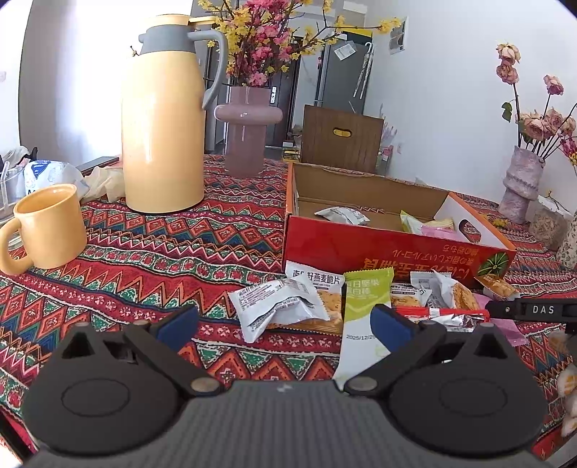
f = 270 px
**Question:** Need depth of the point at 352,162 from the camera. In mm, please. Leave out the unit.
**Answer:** 1259

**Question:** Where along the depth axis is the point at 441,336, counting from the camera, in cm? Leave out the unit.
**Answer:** 7.8

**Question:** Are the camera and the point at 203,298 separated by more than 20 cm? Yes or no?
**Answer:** Yes

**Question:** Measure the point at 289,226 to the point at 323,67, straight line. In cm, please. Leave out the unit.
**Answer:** 310.3

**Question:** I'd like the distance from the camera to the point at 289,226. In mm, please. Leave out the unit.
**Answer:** 265

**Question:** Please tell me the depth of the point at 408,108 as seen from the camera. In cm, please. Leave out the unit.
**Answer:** 171.9

